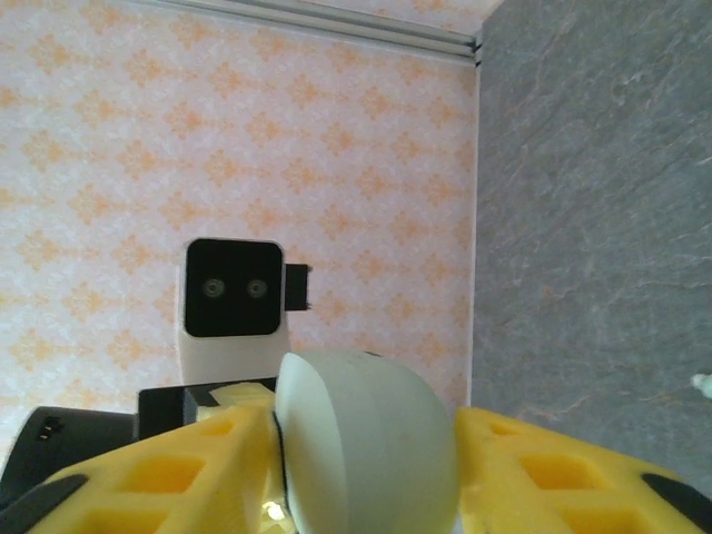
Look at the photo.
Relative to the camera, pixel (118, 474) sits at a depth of 6.4 cm.
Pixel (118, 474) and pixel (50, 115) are 74.1 cm apart.
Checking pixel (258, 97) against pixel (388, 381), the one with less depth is pixel (388, 381).
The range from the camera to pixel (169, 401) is 16.1 cm.
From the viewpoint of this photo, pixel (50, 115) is 62.6 cm away.
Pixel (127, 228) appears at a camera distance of 65.1 cm.
